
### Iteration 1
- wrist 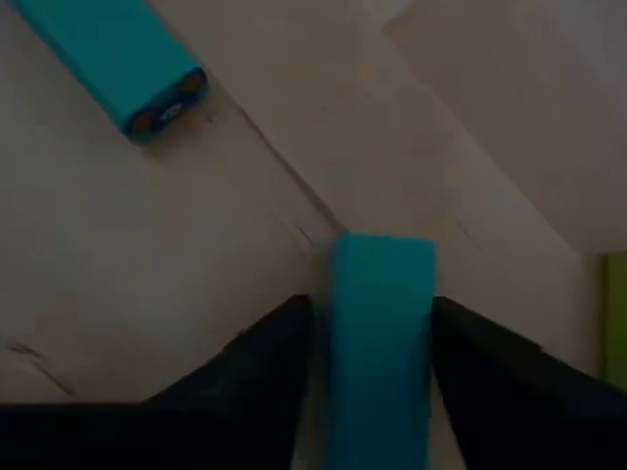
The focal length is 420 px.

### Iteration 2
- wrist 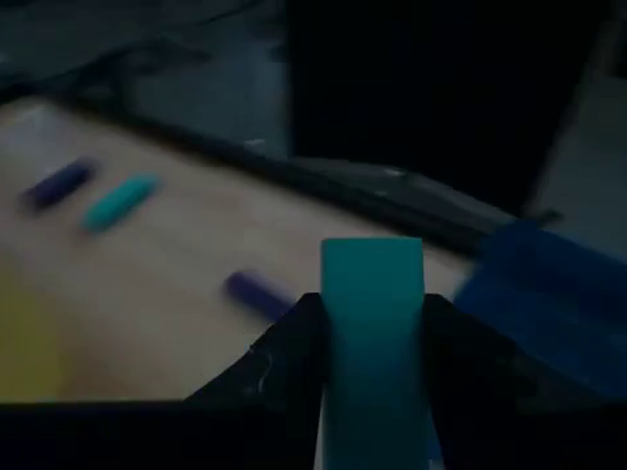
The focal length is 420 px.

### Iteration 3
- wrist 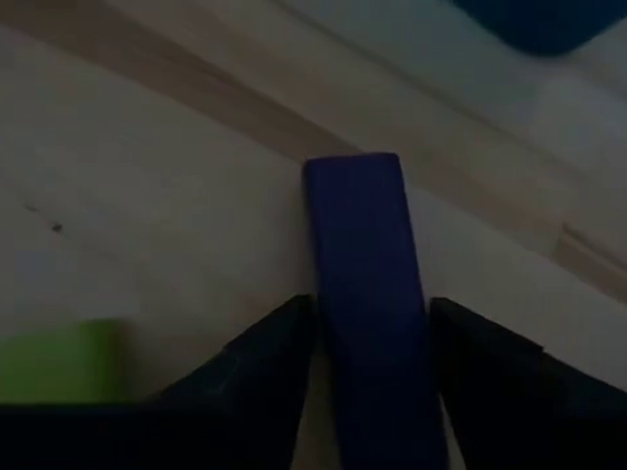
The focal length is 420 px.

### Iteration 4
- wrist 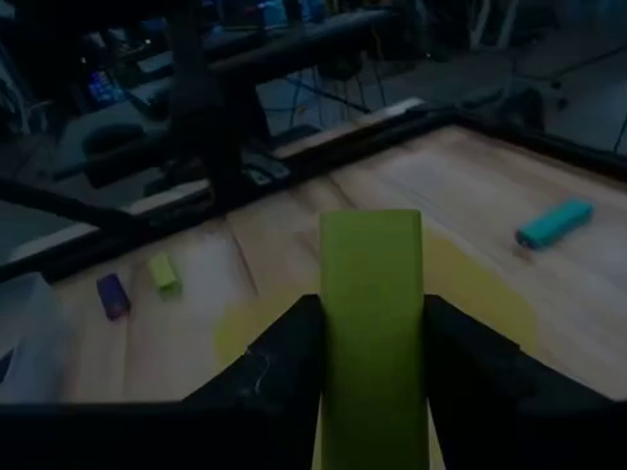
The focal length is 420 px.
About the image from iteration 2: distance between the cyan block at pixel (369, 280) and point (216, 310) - 272 millimetres
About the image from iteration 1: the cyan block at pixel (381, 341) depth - 92 millimetres
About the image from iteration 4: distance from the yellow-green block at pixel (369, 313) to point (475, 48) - 3109 millimetres
